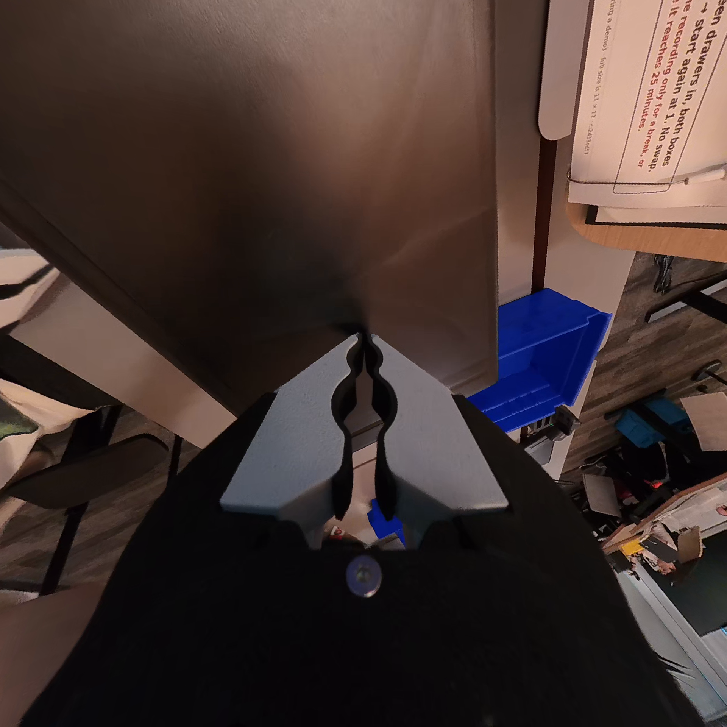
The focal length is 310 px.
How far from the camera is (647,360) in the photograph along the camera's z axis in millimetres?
2297

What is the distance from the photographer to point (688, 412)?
252.0 cm

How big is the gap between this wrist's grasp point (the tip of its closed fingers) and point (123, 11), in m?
0.120

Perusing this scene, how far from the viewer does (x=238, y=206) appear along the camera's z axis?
0.103 meters

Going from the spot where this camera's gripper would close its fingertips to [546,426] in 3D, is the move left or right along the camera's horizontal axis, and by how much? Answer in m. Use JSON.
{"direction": "right", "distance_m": 0.424}

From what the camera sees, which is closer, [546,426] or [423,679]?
[423,679]

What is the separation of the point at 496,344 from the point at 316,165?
0.478ft

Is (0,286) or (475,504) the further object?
(0,286)

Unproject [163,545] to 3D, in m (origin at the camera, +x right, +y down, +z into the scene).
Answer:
(-0.038, 0.034, 0.057)

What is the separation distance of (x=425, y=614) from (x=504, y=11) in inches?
15.80

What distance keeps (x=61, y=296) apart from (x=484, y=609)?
16.25 inches

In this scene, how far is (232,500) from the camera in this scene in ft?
0.213

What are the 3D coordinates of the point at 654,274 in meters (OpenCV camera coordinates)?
(1.594, -0.488, 1.670)

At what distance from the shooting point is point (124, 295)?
0.365ft

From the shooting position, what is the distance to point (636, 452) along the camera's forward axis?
3.198 m

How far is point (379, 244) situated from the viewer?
12.7 centimetres

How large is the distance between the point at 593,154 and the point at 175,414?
1.760 ft

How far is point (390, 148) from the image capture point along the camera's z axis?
0.106 metres

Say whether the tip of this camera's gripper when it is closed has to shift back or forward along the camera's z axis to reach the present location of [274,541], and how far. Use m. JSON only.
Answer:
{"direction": "back", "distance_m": 0.095}

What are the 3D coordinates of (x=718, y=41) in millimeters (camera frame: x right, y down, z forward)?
(199, -180, 171)

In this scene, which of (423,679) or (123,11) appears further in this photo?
(123,11)

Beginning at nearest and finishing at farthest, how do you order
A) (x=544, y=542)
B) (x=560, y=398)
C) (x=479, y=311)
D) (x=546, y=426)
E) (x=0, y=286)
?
(x=544, y=542)
(x=479, y=311)
(x=0, y=286)
(x=560, y=398)
(x=546, y=426)

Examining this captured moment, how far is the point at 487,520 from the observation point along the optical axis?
0.062 meters

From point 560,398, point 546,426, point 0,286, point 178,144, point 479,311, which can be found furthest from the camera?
point 546,426

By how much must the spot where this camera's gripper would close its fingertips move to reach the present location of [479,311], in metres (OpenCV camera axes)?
(0.064, -0.015, 0.016)

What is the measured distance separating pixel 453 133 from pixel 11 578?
3079mm

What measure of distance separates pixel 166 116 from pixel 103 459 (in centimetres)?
58.5
